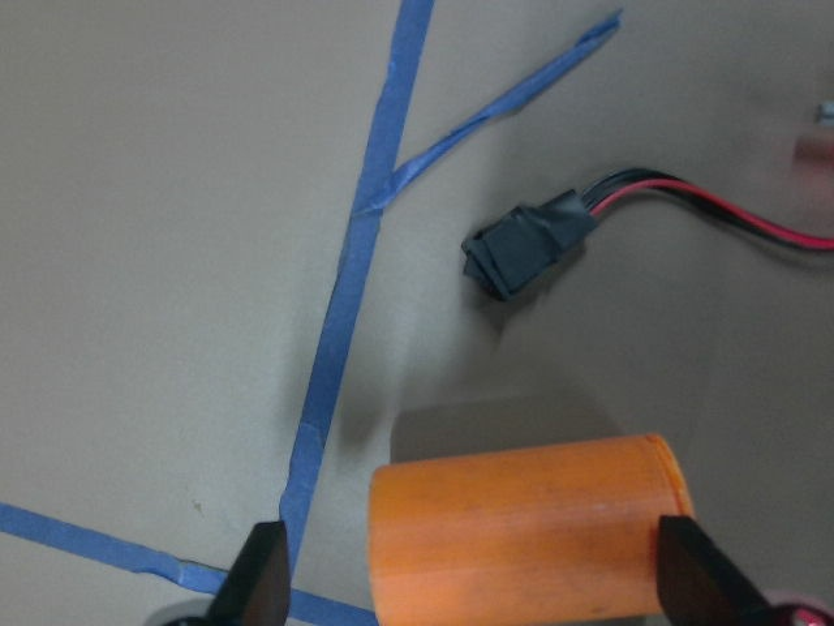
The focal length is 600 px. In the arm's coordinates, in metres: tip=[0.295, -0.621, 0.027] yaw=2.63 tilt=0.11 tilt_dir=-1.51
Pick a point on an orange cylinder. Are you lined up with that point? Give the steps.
Orange cylinder: at (521, 540)
Spot straight below the gripper: (467, 532)
Offset right in the picture ~ 0.013 m
Offset up in the picture ~ 0.003 m
Picture right, in the arm's axes = (cos(yaw), sin(yaw)) = (cos(2.63), sin(2.63)) = (-0.872, 0.490)
Picture up, in the arm's axes = (-sin(yaw), cos(yaw)) = (-0.490, -0.872)
Move = offset right * picture right + offset up * picture up = 0.013 * (-0.872, 0.490) + 0.003 * (-0.490, -0.872) = (-0.013, 0.004) m
Goal = tip + move = (0.295, -0.621) + (-0.013, 0.004) = (0.282, -0.617) m
Length of the move = sqrt((-0.013)**2 + 0.004**2) = 0.014 m
Lined up (within 0.02 m)? 0.014 < 0.02, so yes
